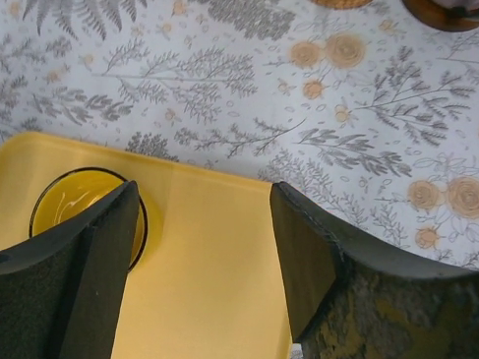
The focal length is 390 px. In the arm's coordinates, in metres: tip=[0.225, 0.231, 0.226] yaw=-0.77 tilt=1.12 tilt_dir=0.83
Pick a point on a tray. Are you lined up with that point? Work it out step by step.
Tray: at (204, 312)
Going straight down, the gripper lands at: (221, 220)
Error right in the picture ~ -0.017 m
Error up in the picture ~ -0.080 m
Picture right, in the arm's axes = (cos(yaw), sin(yaw)) = (cos(-0.77), sin(-0.77)) = (0.718, -0.696)
Picture up, in the arm's axes = (-sin(yaw), cos(yaw)) = (0.696, 0.718)
Move = error right * picture right + error up * picture up = -0.017 * (0.718, -0.696) + (-0.080) * (0.696, 0.718) = (-0.068, -0.046) m
Target = tip + move = (0.225, 0.231) + (-0.068, -0.046) = (0.157, 0.185) m
Length of the move = sqrt((-0.068)**2 + (-0.046)**2) = 0.082 m
Lined up (within 0.02 m)? 0.082 >= 0.02, so no
